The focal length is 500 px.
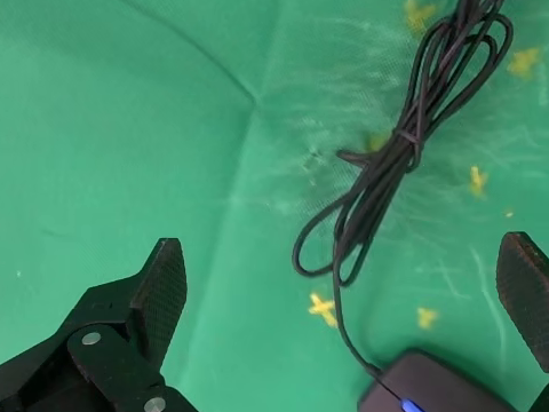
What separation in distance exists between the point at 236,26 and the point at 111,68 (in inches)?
2.04

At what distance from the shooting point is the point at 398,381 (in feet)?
0.818

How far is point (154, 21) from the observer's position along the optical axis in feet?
0.654

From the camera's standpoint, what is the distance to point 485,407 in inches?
9.36

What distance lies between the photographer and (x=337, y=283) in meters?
0.234

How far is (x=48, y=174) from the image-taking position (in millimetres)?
213

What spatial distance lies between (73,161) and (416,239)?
159mm

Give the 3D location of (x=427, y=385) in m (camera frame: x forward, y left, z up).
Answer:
(0.245, -0.078, -0.091)

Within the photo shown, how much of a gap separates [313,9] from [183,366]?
0.176 metres

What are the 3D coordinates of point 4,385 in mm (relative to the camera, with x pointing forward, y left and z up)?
(92, 49, -32)

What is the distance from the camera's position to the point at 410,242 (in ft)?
0.787

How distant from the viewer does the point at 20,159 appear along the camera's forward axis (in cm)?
21.1

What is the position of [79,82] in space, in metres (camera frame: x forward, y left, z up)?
(0.204, 0.076, 0.048)

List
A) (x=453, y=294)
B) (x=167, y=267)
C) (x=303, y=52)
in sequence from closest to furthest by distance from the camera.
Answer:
(x=167, y=267), (x=303, y=52), (x=453, y=294)

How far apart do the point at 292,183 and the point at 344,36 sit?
66 millimetres

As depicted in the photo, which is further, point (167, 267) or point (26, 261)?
point (26, 261)

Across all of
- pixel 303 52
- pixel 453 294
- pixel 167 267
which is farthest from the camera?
pixel 453 294

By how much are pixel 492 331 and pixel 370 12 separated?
0.177m

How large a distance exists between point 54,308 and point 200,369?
0.074 m

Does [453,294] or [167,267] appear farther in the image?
[453,294]

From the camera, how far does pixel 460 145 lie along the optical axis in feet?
0.746

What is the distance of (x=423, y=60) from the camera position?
211 millimetres
